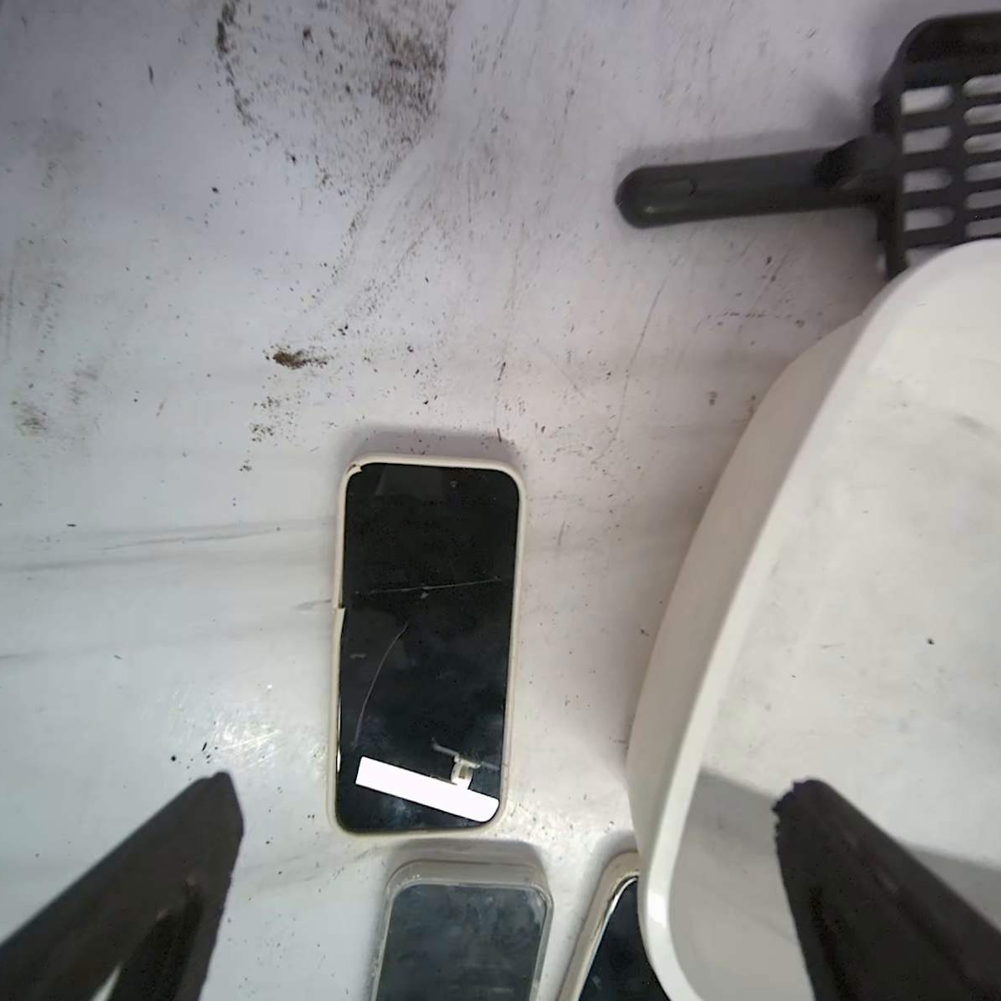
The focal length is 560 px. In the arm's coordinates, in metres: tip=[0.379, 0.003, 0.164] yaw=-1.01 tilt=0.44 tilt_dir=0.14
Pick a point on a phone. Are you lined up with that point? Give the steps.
Phone: at (431, 515)
Where the gripper would land: (452, 598)
Gap right in the image ≈ -0.008 m
Gap up in the image ≈ 0.032 m
Image right, in the arm's axes = (cos(yaw), sin(yaw)) = (cos(-1.01), sin(-1.01)) = (0.532, -0.847)
Image up, in the arm's axes = (-sin(yaw), cos(yaw)) = (0.847, 0.532)
Move = gap right × image right + gap up × image up = -0.008 × (0.532, -0.847) + 0.032 × (0.847, 0.532) = (0.023, 0.024) m
New position = tip + move = (0.379, 0.003) + (0.023, 0.024) = (0.402, 0.027) m
Distance to move = √(0.023² + 0.024²) = 0.033 m
Lined up (within 0.02 m)? 0.033 ≥ 0.02, so no
